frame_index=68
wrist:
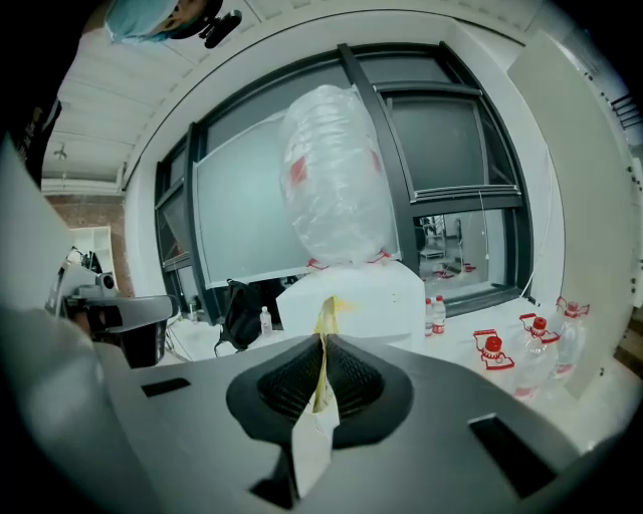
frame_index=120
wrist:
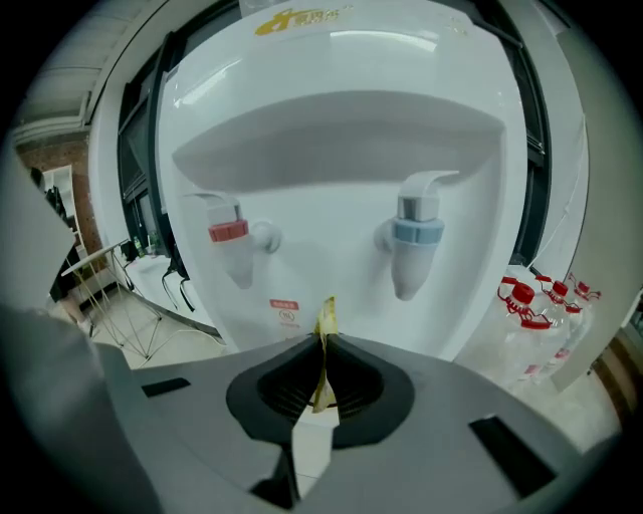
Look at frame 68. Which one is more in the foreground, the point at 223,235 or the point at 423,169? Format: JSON {"value": "point at 423,169"}
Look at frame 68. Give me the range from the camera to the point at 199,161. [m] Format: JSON {"value_m": 1.208}
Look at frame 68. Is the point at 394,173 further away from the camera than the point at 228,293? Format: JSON {"value": false}
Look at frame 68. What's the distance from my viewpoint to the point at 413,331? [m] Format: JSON {"value_m": 0.267}
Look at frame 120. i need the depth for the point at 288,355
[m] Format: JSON {"value_m": 0.078}
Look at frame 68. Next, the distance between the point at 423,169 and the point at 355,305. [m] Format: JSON {"value_m": 1.013}
